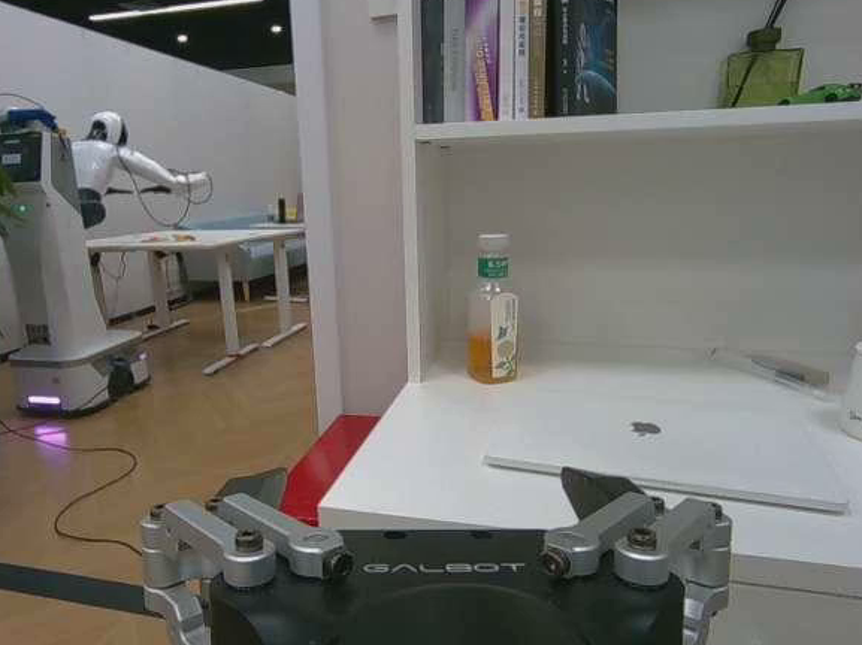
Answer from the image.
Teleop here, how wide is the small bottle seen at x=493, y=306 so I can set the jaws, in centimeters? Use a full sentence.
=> The width of the small bottle seen at x=493, y=306 is 6.2 centimeters.
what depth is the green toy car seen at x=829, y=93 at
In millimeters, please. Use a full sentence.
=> The camera is separated from the green toy car seen at x=829, y=93 by 610 millimeters.
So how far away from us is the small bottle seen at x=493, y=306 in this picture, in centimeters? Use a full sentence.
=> The small bottle seen at x=493, y=306 sits 73.0 centimeters from the camera.
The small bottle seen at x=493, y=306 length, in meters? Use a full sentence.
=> Lengthwise, the small bottle seen at x=493, y=306 comes in at around 0.186 meters.
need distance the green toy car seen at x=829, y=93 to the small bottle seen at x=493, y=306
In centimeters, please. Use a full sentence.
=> The 3D distance between the green toy car seen at x=829, y=93 and the small bottle seen at x=493, y=306 comes to 41.4 centimeters.
